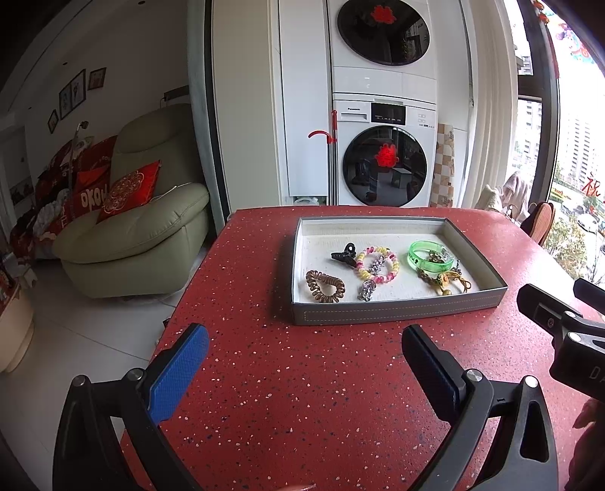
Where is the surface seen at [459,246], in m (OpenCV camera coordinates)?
(0.274, -0.022, 0.350)

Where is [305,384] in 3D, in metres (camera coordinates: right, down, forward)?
(0.000, 0.118, 0.196)

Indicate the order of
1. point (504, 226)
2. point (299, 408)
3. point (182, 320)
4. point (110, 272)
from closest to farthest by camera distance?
point (299, 408)
point (182, 320)
point (504, 226)
point (110, 272)

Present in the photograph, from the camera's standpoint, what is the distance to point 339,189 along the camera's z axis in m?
1.273

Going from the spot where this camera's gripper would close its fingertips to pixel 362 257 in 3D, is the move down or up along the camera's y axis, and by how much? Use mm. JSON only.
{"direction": "up", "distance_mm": 37}

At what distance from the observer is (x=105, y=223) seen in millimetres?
820

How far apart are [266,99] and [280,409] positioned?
1.005 metres

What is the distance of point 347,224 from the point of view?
0.410m

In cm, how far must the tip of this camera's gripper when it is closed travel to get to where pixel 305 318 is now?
11.9

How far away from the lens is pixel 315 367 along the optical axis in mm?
211

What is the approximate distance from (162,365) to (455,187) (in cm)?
163.7

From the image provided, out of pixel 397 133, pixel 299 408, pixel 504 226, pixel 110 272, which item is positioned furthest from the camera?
pixel 397 133

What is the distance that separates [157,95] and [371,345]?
2285mm

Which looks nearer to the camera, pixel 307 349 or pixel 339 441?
pixel 339 441

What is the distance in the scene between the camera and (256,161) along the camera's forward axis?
947mm

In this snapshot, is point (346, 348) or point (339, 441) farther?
point (346, 348)

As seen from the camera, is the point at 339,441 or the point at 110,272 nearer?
the point at 339,441

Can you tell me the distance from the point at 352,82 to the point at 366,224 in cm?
99.6

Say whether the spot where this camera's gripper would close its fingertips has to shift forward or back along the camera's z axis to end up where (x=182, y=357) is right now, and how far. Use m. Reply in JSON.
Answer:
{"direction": "back", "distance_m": 0.050}

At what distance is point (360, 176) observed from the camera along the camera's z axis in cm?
122.3

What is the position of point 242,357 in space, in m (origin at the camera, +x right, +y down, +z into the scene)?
(-0.066, 0.104, 0.224)

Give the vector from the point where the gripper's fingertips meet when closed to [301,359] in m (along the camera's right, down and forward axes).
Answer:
(-0.003, 0.067, 0.089)

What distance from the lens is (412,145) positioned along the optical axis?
1.086 meters

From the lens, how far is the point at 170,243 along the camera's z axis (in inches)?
32.09

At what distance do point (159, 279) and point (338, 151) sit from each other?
108.7 cm

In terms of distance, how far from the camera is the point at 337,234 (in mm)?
419

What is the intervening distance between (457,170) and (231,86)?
1382mm
